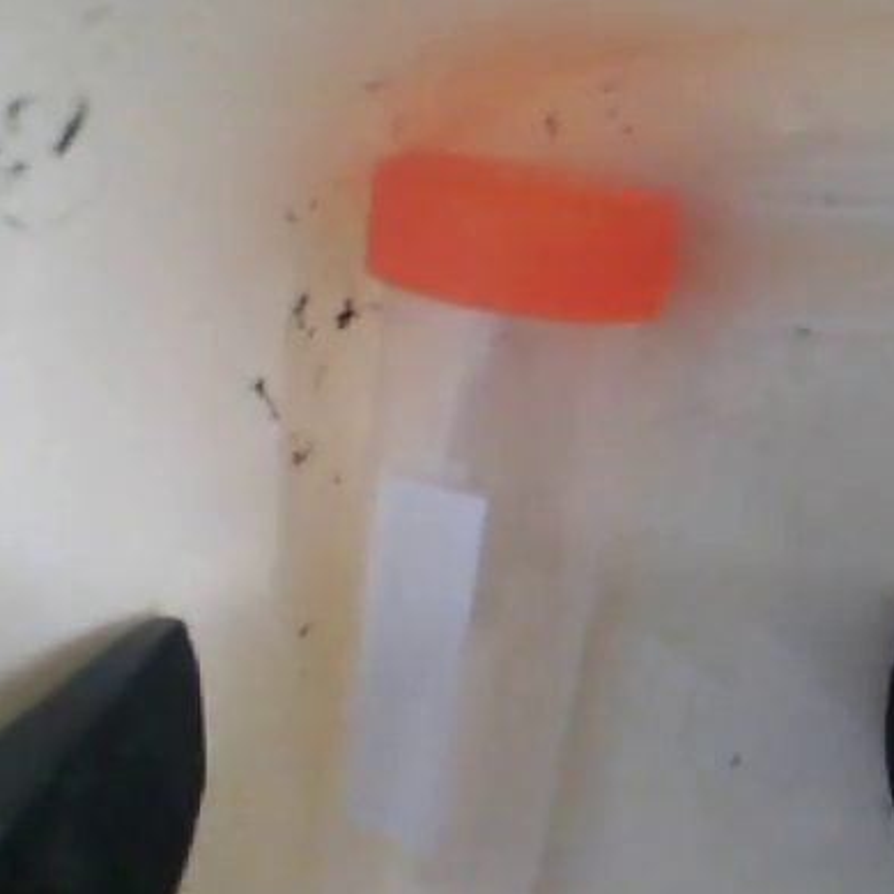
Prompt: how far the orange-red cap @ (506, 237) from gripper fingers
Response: 4.8 cm.

